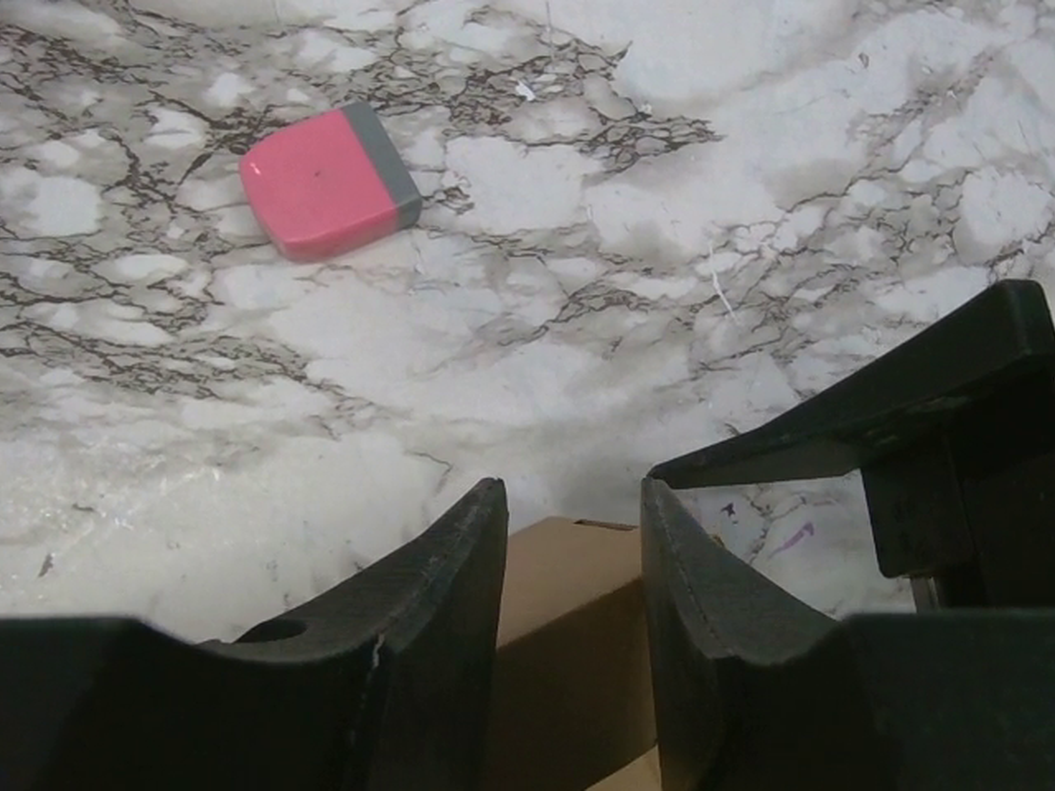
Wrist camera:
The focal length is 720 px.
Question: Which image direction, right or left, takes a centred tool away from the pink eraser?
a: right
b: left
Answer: a

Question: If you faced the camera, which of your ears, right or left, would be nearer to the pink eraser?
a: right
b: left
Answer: a

